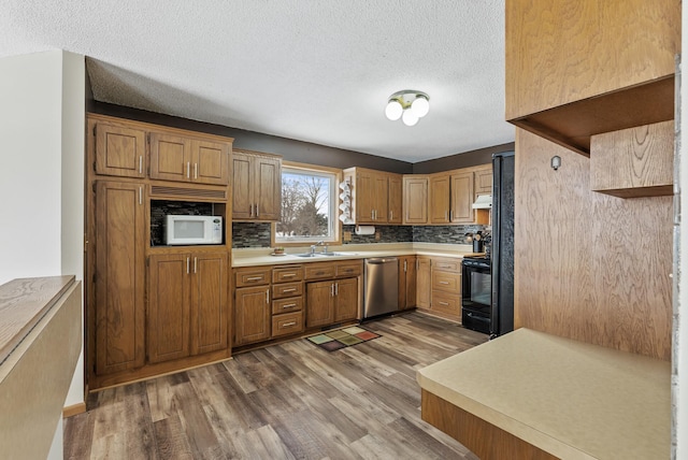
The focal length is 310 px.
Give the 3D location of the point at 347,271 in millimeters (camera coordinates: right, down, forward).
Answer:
(49, 542, 4105)

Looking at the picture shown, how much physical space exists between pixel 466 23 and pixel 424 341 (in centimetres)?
306

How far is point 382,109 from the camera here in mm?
3168

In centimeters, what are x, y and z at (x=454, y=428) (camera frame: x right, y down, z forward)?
(29, 51, 81)

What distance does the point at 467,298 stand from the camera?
4.07 metres

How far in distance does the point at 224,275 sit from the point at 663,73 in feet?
10.2

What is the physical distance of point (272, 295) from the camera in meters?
3.42

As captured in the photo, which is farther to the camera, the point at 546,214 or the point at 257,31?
the point at 257,31

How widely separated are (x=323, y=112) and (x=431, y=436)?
116 inches

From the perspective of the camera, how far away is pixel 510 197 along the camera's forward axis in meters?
2.50

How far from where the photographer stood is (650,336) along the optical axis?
3.30ft

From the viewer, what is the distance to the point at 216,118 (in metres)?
3.45

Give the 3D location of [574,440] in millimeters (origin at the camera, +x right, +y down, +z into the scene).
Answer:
(446, 406, 606)

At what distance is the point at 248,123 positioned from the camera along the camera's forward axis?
360cm

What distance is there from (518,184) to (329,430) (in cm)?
184

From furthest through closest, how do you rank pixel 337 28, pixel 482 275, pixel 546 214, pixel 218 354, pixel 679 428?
pixel 482 275 → pixel 218 354 → pixel 337 28 → pixel 546 214 → pixel 679 428

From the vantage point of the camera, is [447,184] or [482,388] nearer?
[482,388]

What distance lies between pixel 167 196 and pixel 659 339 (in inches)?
126

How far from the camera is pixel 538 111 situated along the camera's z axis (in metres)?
0.70

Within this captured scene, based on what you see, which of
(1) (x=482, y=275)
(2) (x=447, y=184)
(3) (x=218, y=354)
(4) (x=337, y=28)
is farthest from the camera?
(2) (x=447, y=184)

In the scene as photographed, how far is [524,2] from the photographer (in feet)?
2.40

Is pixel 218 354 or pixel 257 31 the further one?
pixel 218 354

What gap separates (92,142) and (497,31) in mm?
2991
